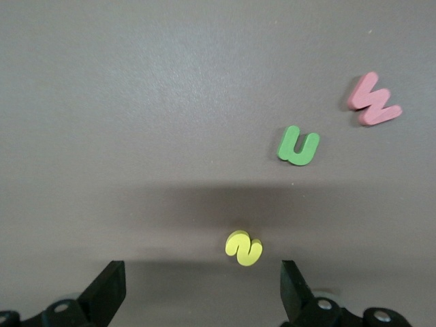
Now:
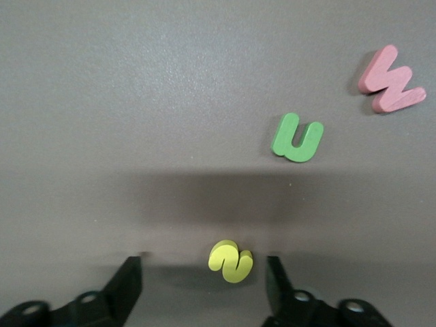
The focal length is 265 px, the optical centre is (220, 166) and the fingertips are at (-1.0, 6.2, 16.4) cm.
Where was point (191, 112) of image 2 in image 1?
[212, 124]
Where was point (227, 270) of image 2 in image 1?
[241, 255]
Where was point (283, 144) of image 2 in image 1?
[287, 151]
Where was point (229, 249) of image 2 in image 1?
[243, 237]
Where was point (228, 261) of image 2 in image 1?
[242, 247]
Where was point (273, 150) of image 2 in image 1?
[279, 155]
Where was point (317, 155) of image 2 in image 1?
[314, 160]
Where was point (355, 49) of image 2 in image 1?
[344, 74]
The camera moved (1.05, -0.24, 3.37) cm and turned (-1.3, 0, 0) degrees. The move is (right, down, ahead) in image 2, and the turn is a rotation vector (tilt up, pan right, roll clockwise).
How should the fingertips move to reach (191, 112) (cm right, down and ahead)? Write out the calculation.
Same point in image 1: (212, 124)
Lens distortion: small
With the camera's turn undone = (212, 124) rotated by (1.3, 0, 0) degrees = (212, 118)
Shift in x = 212 - 191 = 21 px
Pixels from centre = 212 - 220 = -8 px
Depth = (focal length · move right - pixels from centre · move ahead) / shift = (265 · 1.05 - (-8) · 3.37) / 21 = (278.25 - (-26.96)) / 21 = 305.21 / 21 = 14.5 cm
Right of the camera = (x - centre x) · depth / focal length = (191 - 220) · 14.5 / 265 = -1.6 cm
Down from the camera = (y - centre y) · depth / focal length = (112 - 166) · 14.5 / 265 = -3.0 cm
From the fingertips = (right, down, depth) - fingertips = (-1.6, -3.0, 14.5) - (-1.0, 6.2, 16.4) = (-0.6, -9.2, -1.9) cm
Is that point where the fingertips would close? no
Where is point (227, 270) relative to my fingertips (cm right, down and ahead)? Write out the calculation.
Same point in image 1: (241, 255)
Lens distortion: small
With the camera's turn undone = (241, 255) rotated by (1.3, 0, 0) degrees = (241, 248)
Shift in y = 248 - 270 = -22 px
Pixels from centre = 248 - 166 = 82 px
Depth = (focal length · move down - pixels from centre · move ahead) / shift = (265 · (-0.24) - 82 · 3.37) / (-22) = (-63.6 - 276.34) / (-22) = -339.94 / (-22) = 15.5 cm
Right of the camera = (x - centre x) · depth / focal length = (227 - 220) · 15.5 / 265 = 0.4 cm
Down from the camera = (y - centre y) · depth / focal length = (270 - 166) · 15.5 / 265 = 6.1 cm
From the fingertips = (right, down, depth) - fingertips = (0.4, 6.1, 15.5) - (-1.0, 6.2, 16.4) = (1.4, -0.1, -0.9) cm
Is that point where the fingertips would close? yes
